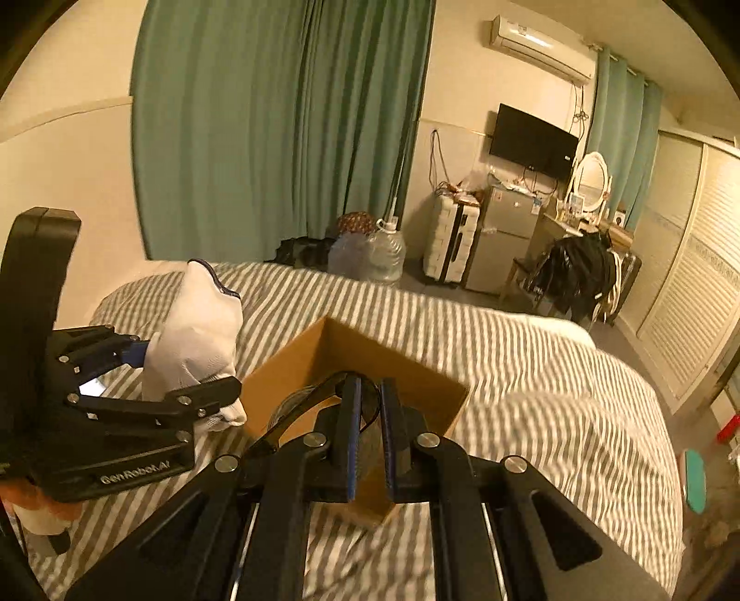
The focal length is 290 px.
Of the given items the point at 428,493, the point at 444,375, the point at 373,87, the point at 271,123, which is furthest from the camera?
the point at 373,87

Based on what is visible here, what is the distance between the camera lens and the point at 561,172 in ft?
5.590

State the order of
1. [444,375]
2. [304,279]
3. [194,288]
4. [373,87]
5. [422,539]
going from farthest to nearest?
[373,87] → [304,279] → [444,375] → [422,539] → [194,288]

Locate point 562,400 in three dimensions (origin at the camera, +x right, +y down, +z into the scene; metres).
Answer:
(0.313, 0.147, 0.369)

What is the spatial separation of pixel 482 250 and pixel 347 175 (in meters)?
1.197

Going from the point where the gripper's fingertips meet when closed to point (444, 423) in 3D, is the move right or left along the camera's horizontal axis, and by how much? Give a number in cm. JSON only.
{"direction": "right", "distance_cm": 9.4}

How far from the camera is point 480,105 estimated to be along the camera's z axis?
5.273 feet

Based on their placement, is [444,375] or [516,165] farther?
[516,165]

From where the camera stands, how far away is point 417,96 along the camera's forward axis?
165.9 centimetres

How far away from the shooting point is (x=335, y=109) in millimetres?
1794

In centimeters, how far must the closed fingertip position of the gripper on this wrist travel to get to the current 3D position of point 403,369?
22.6

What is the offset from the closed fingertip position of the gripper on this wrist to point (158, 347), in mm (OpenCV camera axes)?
(-133, -13, 14)

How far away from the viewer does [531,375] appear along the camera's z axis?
48.1cm

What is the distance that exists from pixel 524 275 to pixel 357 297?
124.4 centimetres

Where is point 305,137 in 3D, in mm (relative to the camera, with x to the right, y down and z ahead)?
(-492, -1330, 1870)

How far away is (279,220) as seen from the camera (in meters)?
2.032

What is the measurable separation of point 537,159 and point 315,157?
176.0 centimetres

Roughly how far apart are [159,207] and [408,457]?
1.124m

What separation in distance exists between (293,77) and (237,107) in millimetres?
854

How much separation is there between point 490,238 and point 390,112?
3.983 ft

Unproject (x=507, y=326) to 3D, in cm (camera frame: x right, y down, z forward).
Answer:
(28.9, 3.4, 55.0)

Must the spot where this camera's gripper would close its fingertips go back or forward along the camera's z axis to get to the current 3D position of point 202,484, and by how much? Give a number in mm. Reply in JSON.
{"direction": "back", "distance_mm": 74}

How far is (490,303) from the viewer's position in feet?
6.299

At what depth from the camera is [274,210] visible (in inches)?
74.12

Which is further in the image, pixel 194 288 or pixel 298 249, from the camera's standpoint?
pixel 298 249

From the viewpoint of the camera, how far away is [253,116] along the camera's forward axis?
1214 mm

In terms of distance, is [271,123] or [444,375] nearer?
[444,375]
